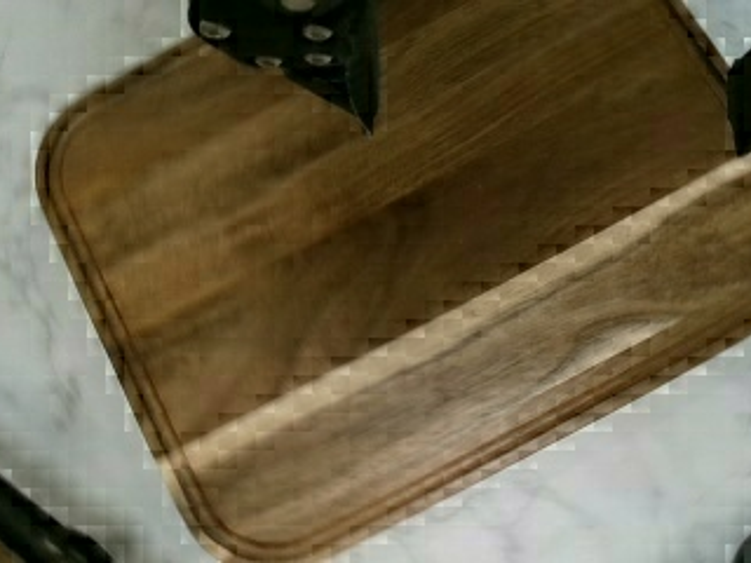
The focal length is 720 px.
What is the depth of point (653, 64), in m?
0.43
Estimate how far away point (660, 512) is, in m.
0.40
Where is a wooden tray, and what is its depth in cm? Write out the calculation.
Position in the image: (383, 303)
Edge pixels: (119, 367), (721, 66)
Size in the image = sqrt((721 - 119)^2 + (367 - 66)^2) = 673 px
Physical size: about 38.9 cm
Depth = focal length * physical size / size in the image = 720 * 38.9 / 673 = 41.6 cm
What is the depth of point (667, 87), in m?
0.43
